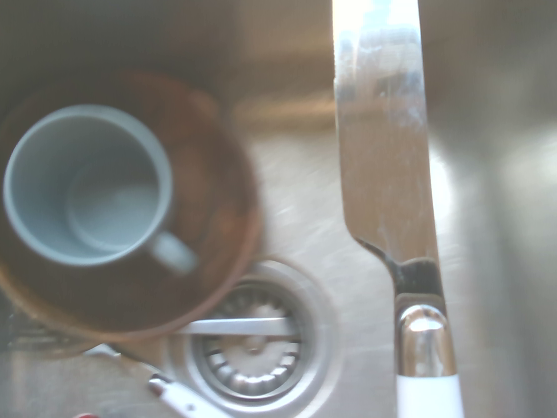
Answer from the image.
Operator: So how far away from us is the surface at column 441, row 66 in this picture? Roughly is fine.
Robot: Looks like 42 cm.
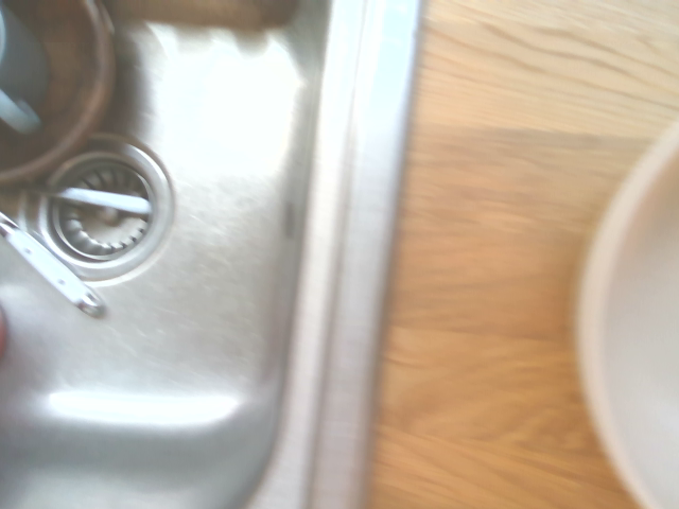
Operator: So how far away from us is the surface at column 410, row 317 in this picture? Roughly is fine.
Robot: Looks like 30 cm.
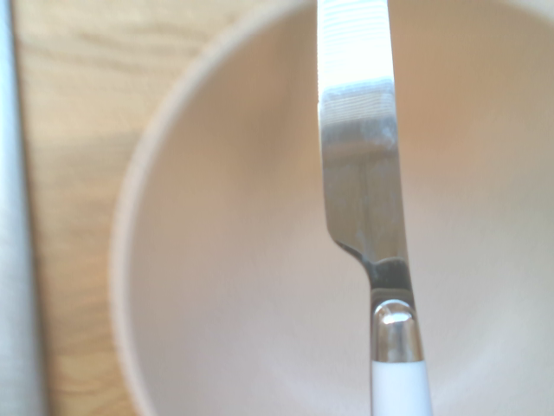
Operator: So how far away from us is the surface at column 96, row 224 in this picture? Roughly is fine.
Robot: Looks like 25 cm.
